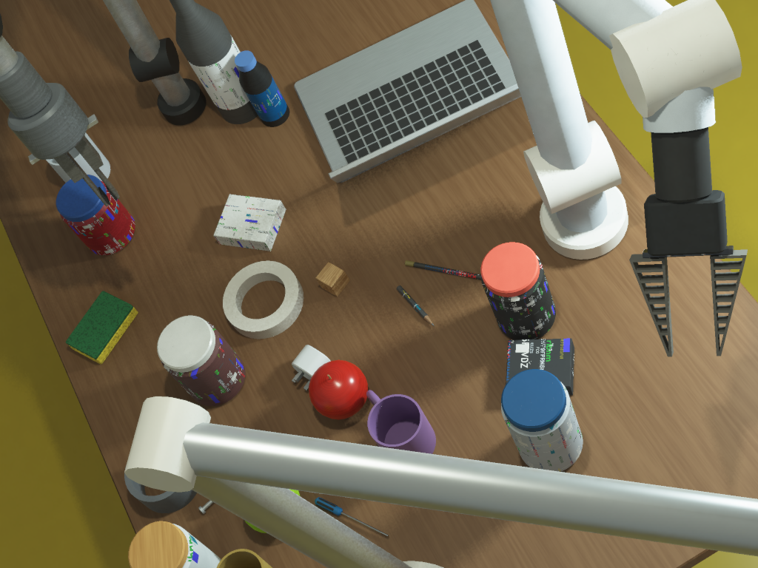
So how far away from us is the jar located at (517, 291) in this picture? In feet, please. -> about 5.3 ft
How far does the bottle located at (261, 90) lie from the point of view of this shot? In feet, please. -> about 6.4 ft
How far does the camera sit from point (728, 10)? In feet, please. -> about 9.0 ft
Tell me which of point (25, 498) and point (294, 367) is more distant from the lens. -> point (25, 498)
Find the depth of the pencil located at (414, 304). In feet, please. -> about 5.9 ft
Looking at this photo, what's the depth of the box located at (542, 358)? In feet, please. -> about 5.5 ft
What distance separates point (645, 165) from the camera? In feet, please. -> about 8.5 ft
